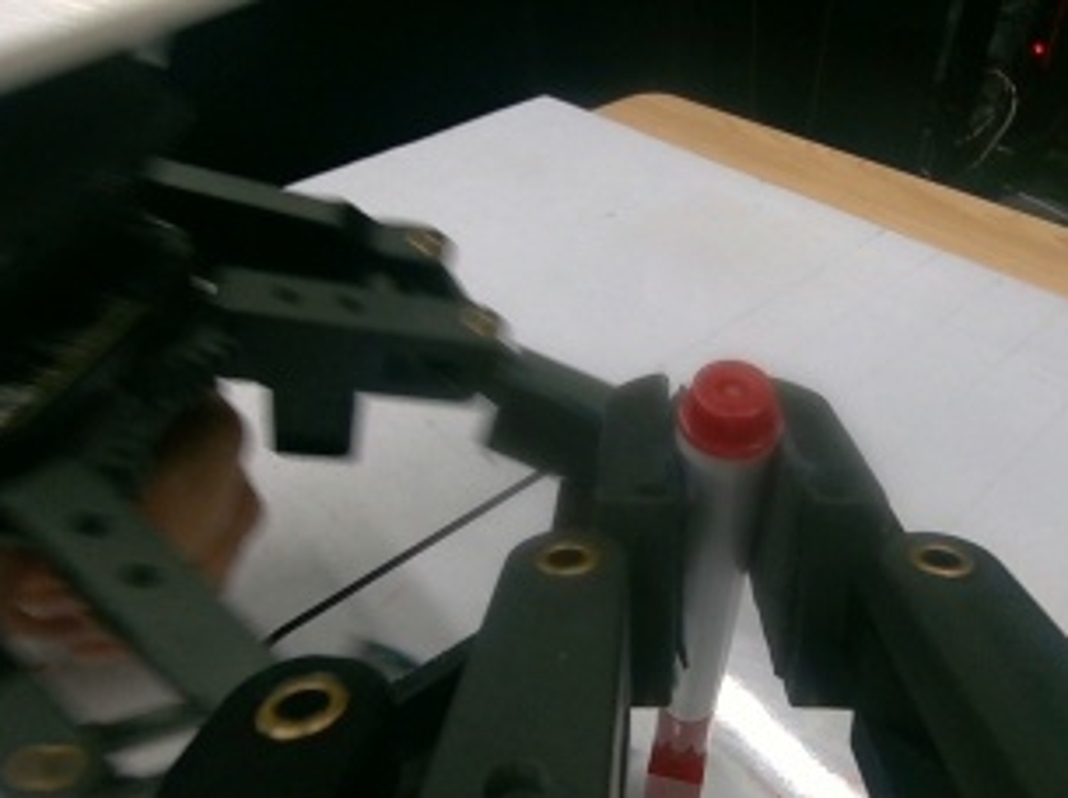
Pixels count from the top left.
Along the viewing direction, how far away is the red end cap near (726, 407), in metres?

0.083m

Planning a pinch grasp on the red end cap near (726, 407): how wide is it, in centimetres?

1.1cm

